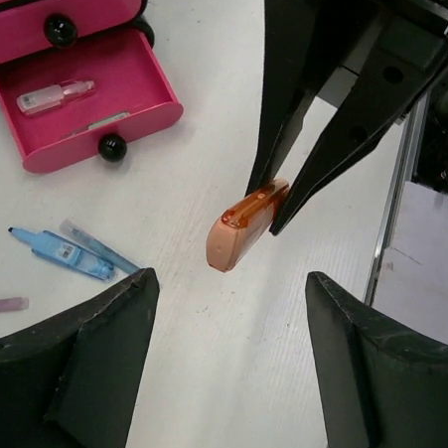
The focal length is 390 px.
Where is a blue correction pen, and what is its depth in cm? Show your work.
Location: (47, 244)
Opposite edges: (10, 228), (113, 276)
Size in the image = √((113 − 10)² + (276 − 228)²) = 114 px
Physical size ≈ 11.7 cm
Depth = focal length × physical size / size in the image = 390 × 11.7 / 114 = 40.0 cm
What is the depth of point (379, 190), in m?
0.465
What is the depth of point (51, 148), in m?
0.388
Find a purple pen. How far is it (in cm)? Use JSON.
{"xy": [14, 304], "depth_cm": 37.6}
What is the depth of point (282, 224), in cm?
20.8
